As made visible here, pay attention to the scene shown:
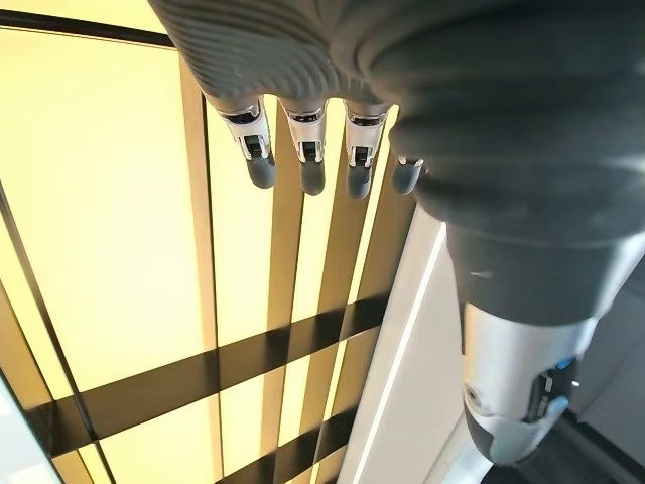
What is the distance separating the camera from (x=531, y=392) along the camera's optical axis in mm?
86

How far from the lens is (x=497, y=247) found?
0.226ft

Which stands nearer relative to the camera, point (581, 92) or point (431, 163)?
point (581, 92)

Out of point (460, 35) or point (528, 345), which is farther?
point (528, 345)

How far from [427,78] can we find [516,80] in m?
0.015

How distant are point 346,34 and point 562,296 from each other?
0.232 ft

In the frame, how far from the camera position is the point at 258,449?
50.26 inches

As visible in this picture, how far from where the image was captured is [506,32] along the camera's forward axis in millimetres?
48

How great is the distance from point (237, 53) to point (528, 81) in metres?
0.067

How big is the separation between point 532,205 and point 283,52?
6.7cm

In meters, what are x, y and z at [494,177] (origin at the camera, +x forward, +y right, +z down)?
(0.061, 0.032, -0.016)

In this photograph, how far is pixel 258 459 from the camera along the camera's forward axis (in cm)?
131.0

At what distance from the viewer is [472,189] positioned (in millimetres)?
65

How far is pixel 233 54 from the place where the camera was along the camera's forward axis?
8.1 centimetres

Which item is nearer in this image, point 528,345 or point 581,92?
point 581,92

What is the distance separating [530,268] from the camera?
0.222 feet

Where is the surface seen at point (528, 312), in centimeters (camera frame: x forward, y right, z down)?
(7.3, 4.6, 1.2)

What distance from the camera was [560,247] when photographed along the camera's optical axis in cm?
6.3

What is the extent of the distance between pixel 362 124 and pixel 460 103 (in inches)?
3.95

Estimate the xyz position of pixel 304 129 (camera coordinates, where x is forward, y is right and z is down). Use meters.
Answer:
(0.151, -0.011, -0.063)
